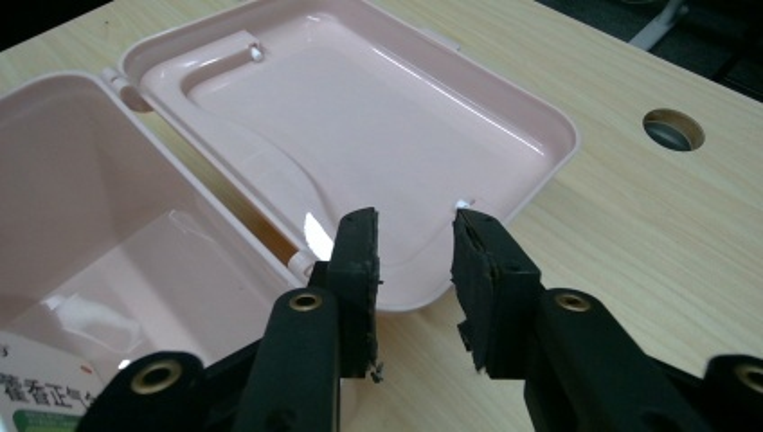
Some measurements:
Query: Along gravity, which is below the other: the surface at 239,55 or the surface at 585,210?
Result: The surface at 585,210.
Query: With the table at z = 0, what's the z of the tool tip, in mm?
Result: 157 mm.
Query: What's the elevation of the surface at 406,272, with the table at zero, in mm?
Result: 106 mm.
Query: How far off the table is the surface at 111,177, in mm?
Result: 58 mm.
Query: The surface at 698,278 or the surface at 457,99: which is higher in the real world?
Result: The surface at 457,99.
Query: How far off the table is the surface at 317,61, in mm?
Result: 85 mm.
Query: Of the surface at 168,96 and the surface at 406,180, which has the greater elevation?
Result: The surface at 168,96.
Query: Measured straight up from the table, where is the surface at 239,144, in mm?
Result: 107 mm.
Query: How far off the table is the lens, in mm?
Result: 258 mm.
